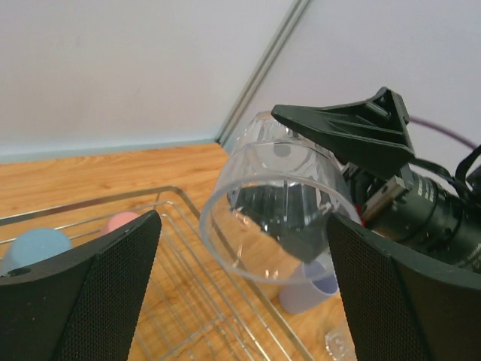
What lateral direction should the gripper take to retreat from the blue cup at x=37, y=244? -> right
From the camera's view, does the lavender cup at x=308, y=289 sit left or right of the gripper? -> right
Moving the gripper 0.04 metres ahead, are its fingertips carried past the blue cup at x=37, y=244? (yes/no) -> no
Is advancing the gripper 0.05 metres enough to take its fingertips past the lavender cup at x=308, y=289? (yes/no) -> no
